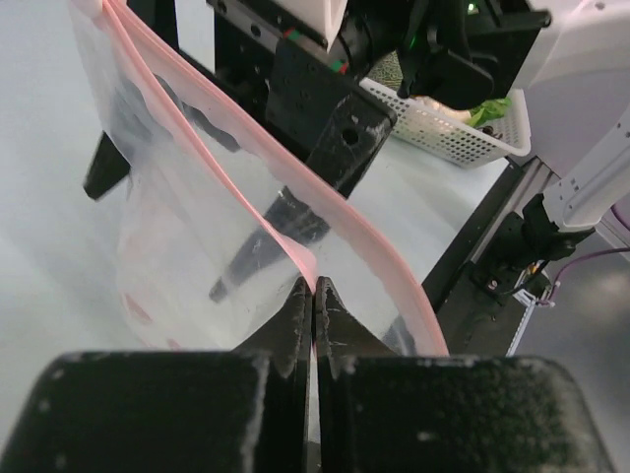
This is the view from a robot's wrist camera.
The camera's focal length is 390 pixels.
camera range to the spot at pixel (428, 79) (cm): 24.5
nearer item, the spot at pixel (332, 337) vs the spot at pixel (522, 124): spot at pixel (332, 337)
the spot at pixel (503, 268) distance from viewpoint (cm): 61.3
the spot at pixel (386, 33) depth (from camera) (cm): 22.2
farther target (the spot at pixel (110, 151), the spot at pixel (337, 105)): spot at pixel (110, 151)
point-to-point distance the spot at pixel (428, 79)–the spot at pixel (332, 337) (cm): 21.1
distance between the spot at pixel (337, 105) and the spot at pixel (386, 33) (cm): 8.6
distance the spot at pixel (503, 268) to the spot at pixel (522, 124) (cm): 26.3
